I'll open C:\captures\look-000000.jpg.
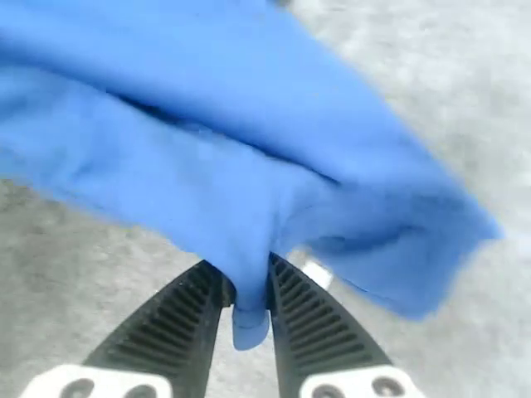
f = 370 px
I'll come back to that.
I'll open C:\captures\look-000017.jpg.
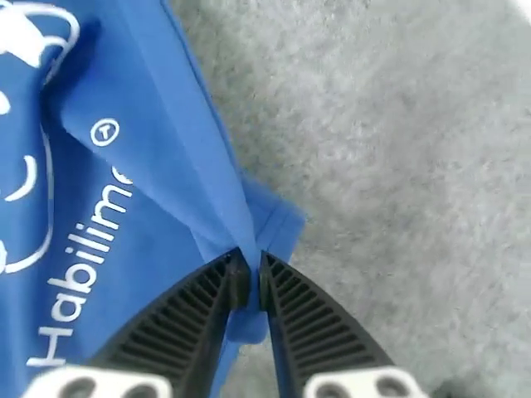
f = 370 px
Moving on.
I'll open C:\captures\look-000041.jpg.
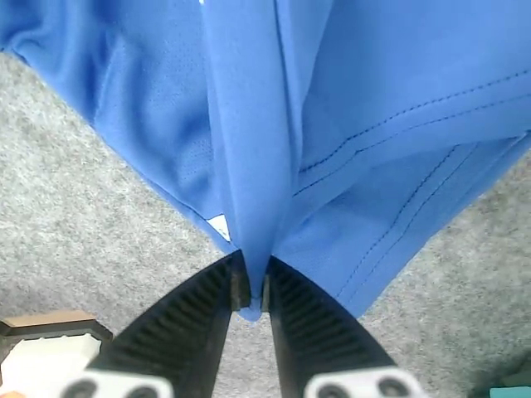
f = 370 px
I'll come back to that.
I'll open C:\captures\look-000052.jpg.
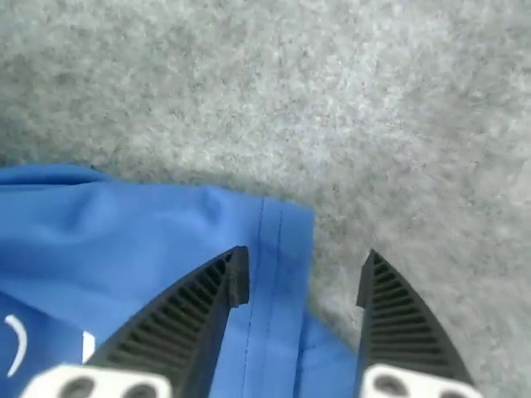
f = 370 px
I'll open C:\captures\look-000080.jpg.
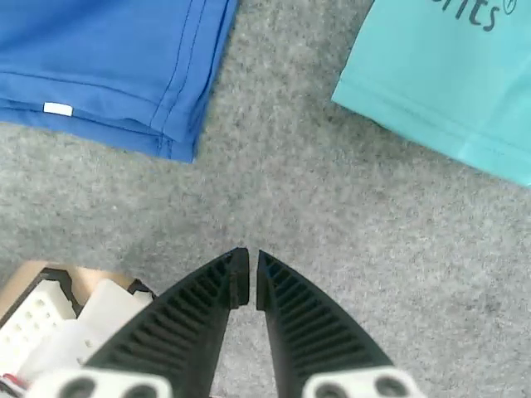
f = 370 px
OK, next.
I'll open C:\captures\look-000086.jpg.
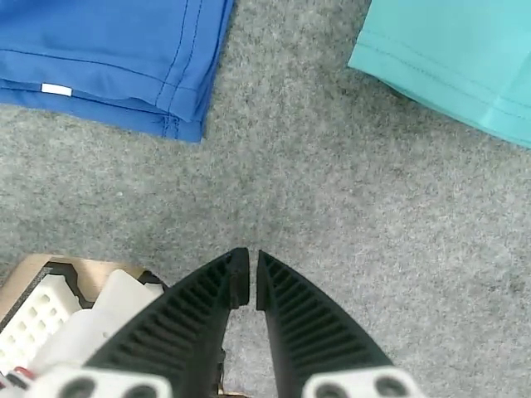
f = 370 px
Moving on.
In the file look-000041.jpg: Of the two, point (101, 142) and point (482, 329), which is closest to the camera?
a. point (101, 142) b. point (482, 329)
a
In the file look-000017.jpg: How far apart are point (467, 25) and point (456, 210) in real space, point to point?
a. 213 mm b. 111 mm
b
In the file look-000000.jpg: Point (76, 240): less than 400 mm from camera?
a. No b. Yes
b
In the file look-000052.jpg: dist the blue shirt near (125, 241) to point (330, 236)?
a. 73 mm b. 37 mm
a
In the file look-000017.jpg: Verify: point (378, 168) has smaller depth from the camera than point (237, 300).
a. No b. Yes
a
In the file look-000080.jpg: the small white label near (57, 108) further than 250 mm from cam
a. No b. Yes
a
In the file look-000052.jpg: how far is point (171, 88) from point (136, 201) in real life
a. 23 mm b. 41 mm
b
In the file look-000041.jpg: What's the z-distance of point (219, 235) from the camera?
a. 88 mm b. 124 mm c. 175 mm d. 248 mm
c
